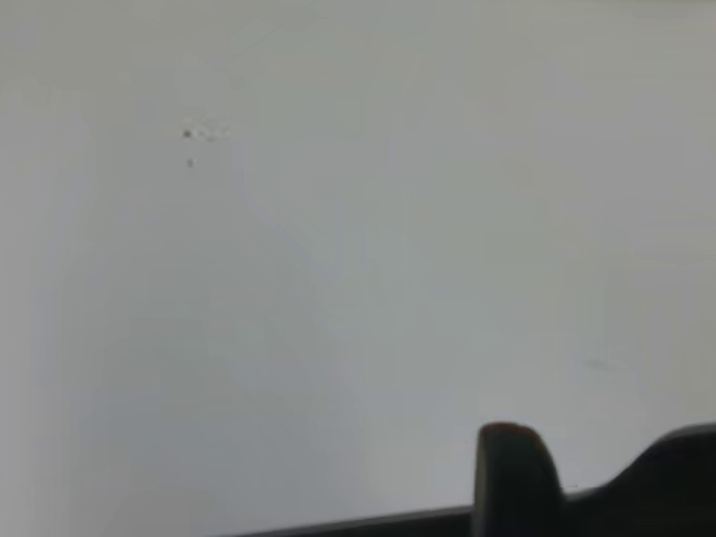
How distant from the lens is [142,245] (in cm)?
54.1

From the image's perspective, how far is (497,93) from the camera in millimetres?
586

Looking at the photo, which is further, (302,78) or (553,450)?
(302,78)

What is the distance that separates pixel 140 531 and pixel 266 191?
0.202 m

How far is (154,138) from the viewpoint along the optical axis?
0.572 meters

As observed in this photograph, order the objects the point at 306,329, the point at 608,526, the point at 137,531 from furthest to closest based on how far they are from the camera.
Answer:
the point at 608,526
the point at 306,329
the point at 137,531

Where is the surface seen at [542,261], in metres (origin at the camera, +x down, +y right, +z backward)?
(-0.004, 0.104, -0.537)

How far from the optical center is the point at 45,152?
1.862 feet

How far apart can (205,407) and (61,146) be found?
0.189 m

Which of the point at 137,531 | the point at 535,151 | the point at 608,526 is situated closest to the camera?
the point at 137,531

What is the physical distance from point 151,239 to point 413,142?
165 mm

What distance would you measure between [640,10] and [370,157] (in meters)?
0.203

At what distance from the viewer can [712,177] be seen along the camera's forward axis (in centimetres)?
56.1

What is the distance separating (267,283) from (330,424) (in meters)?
0.089

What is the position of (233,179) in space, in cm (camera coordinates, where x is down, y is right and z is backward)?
(-5.3, -7.3, -56.0)

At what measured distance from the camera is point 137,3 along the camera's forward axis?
2.019 feet

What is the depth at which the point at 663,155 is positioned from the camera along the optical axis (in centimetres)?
56.7

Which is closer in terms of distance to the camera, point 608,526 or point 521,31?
point 521,31

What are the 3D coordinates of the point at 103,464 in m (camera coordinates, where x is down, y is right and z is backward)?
(0.101, -0.131, -0.488)

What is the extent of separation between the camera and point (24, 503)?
1.576 ft

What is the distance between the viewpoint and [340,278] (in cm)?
53.3

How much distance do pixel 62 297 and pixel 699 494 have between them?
3.448ft
